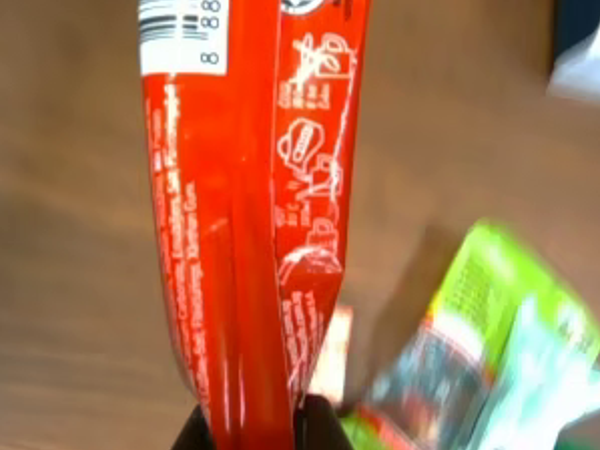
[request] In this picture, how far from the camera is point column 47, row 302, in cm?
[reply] 34
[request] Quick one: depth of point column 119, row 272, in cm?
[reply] 36
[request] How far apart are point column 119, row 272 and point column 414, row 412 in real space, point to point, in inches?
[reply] 8
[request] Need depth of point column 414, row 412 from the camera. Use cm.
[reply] 39
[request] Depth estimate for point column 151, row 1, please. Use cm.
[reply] 8
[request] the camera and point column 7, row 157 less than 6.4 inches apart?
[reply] Nope.
